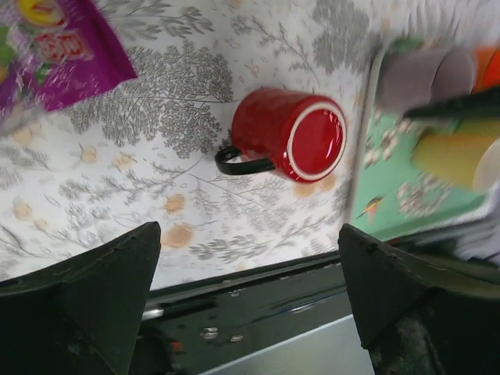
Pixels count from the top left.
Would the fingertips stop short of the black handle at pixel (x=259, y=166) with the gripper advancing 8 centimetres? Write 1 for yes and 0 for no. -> 1
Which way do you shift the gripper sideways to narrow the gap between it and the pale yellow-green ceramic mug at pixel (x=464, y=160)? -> right
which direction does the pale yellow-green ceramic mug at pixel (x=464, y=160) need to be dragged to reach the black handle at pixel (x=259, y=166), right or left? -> left
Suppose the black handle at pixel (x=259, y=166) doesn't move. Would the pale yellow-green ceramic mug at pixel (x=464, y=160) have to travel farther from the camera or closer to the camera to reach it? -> closer
